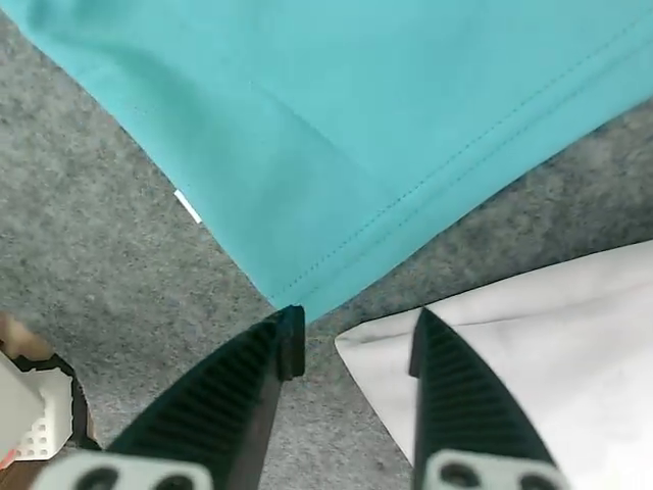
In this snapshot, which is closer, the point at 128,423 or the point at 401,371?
the point at 401,371

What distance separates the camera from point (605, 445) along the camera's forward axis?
17.7 cm

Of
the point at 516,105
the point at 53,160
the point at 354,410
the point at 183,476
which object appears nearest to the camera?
the point at 183,476

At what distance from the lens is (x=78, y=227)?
19.6 centimetres

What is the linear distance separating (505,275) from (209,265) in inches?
4.84

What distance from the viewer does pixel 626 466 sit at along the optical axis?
18.1 cm

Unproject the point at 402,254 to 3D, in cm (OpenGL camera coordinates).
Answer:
(2.6, -0.4, -18.4)

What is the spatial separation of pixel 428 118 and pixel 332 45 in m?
0.040

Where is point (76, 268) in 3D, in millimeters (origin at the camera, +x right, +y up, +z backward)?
(-117, -10, -207)

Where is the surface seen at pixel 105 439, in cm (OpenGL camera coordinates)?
(-13.1, -11.0, -26.1)

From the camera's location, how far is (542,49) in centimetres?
14.5

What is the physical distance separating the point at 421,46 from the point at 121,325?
0.179 m

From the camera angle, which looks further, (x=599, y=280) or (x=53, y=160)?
(x=53, y=160)

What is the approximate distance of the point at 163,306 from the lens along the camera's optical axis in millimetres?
212

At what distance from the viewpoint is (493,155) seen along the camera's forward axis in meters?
0.162

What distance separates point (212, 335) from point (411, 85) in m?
0.142

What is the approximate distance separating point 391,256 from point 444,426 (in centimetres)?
10.3

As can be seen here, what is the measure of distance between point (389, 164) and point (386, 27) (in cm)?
4.5

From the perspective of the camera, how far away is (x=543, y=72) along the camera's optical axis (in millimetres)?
148

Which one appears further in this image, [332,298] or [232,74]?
[332,298]

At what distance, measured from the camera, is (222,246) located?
7.57 inches

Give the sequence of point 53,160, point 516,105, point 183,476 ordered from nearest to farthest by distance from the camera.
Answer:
point 183,476 → point 516,105 → point 53,160

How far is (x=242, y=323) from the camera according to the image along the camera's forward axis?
0.212 metres
